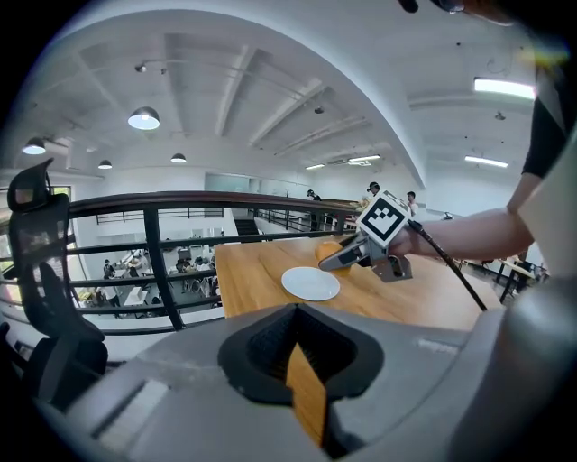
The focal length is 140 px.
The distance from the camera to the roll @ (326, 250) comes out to 0.3m.
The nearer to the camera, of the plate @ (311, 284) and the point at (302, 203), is the plate @ (311, 284).
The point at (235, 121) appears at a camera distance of 3.9m.
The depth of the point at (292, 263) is 0.5m.
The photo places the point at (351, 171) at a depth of 5.3m.
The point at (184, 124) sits 3.4m from the camera.
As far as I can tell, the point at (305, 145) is 5.1m from the camera.
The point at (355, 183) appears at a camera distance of 5.2m.
